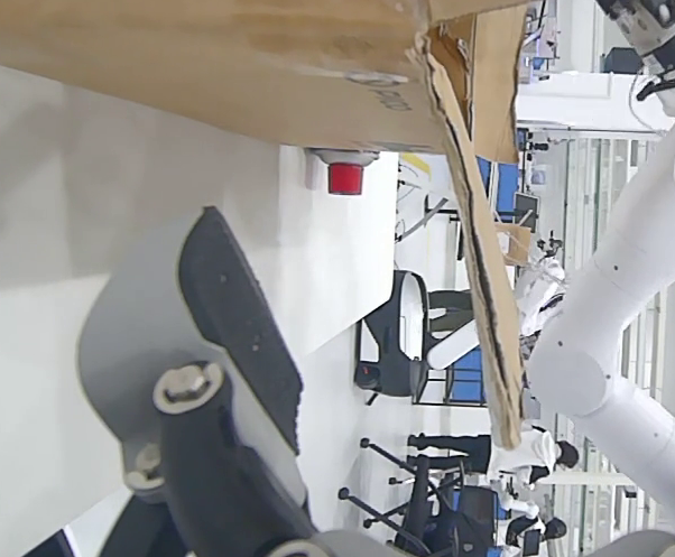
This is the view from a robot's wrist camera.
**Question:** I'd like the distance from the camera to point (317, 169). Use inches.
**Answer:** 22.1

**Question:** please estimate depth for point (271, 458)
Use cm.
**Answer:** 8.8

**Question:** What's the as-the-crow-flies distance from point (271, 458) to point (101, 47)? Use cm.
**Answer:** 15.5

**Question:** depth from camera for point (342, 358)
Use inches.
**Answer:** 119.0

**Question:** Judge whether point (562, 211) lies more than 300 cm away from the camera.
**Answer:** Yes

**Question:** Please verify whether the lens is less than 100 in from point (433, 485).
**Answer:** No

